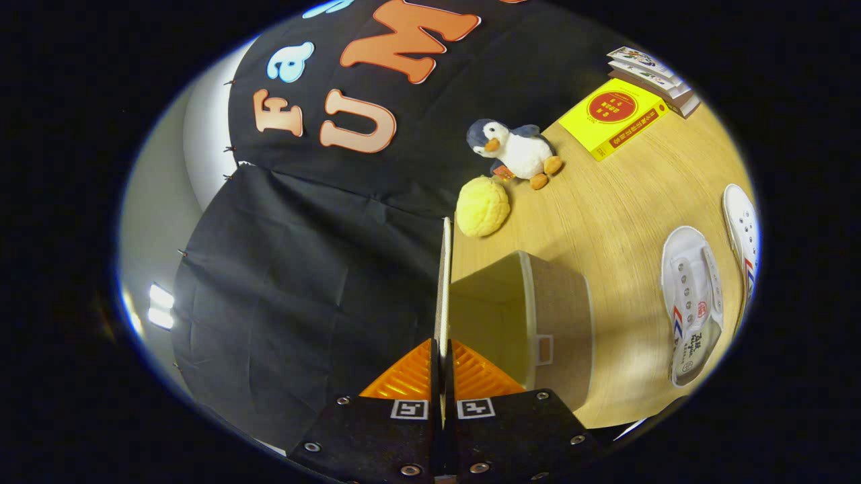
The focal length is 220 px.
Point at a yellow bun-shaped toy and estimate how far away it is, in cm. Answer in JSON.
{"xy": [482, 206], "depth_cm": 51.8}
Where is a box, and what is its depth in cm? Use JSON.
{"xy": [562, 316], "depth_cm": 22.5}
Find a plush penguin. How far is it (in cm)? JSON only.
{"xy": [518, 151], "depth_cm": 42.3}
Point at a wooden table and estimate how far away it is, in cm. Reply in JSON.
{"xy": [606, 209], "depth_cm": 30.1}
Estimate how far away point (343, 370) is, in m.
0.73
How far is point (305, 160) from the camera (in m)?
0.83
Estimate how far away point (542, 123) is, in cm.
52.7
